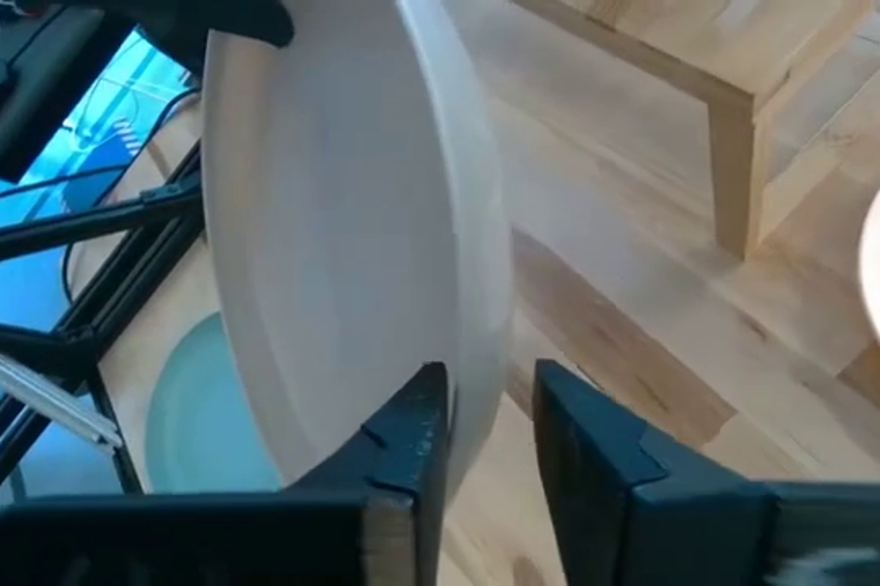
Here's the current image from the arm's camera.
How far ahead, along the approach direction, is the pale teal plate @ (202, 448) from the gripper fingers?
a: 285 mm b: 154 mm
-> a: 285 mm
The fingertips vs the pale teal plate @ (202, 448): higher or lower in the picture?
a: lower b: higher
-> b: higher
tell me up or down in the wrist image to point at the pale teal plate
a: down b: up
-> a: down
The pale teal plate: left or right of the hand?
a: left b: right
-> a: left
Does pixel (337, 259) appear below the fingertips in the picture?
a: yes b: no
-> b: no
